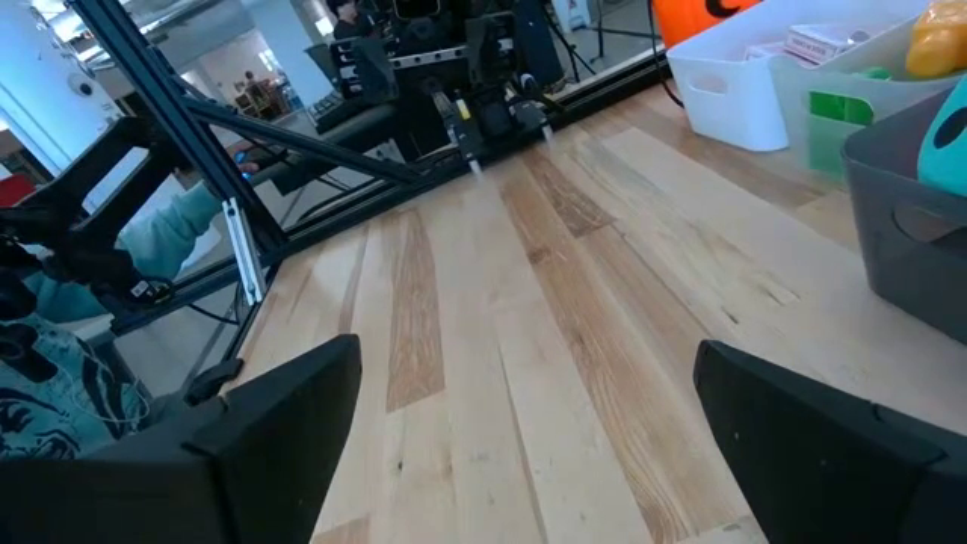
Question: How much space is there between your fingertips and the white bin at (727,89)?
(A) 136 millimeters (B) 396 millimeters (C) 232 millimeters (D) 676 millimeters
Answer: (B) 396 millimeters

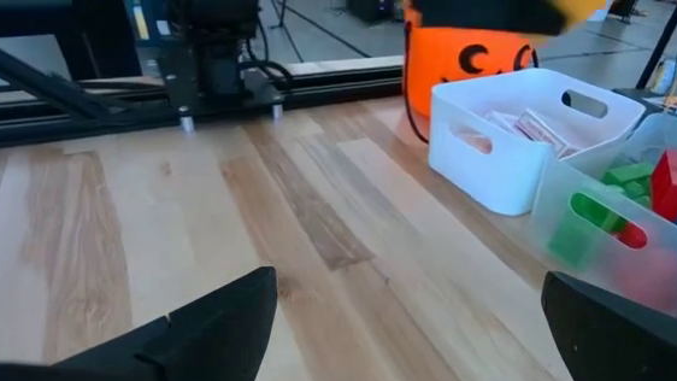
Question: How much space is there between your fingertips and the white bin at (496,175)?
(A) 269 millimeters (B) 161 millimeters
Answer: (A) 269 millimeters

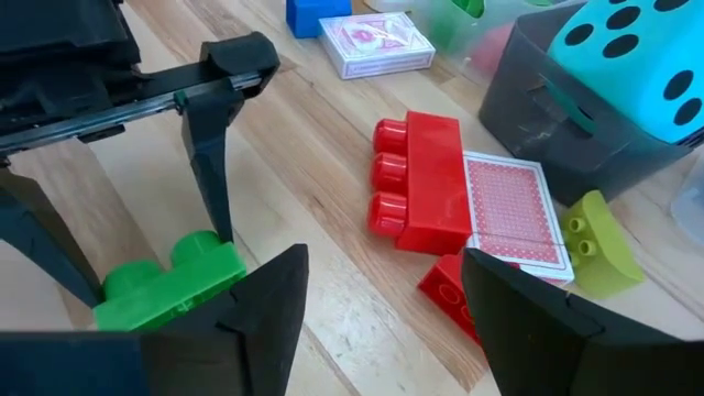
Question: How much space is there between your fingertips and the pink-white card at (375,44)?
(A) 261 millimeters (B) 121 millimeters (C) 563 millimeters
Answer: (A) 261 millimeters

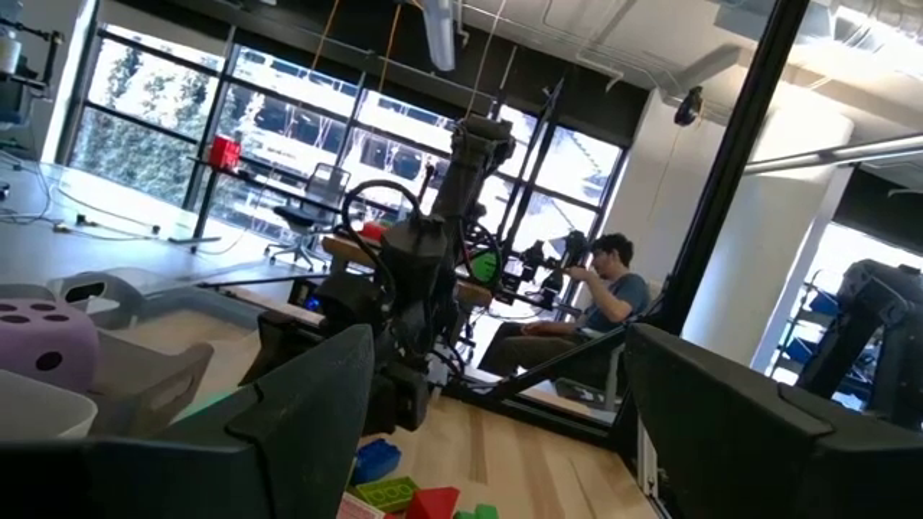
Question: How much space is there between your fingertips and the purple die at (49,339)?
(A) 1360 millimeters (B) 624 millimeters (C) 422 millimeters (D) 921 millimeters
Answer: (C) 422 millimeters

